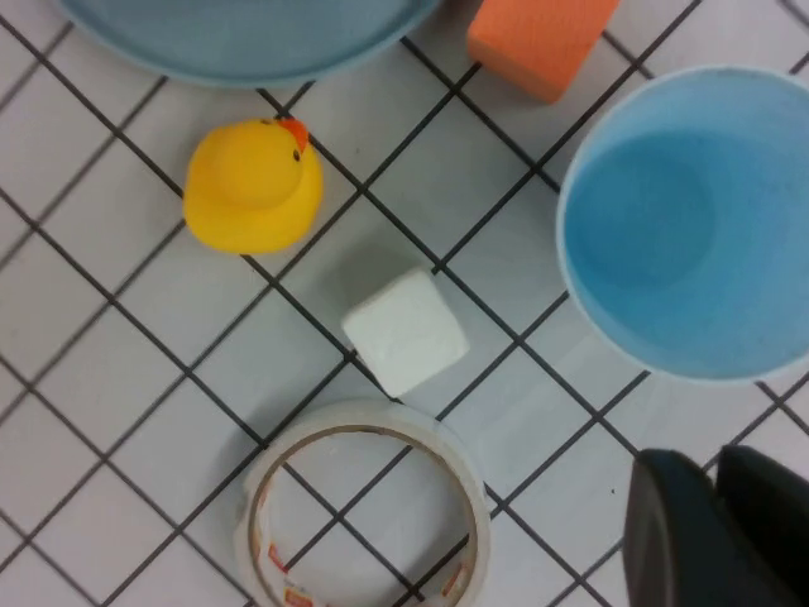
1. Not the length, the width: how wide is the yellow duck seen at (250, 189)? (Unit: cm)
4.8 cm wide.
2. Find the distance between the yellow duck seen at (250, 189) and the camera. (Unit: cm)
It's 25.6 cm away.
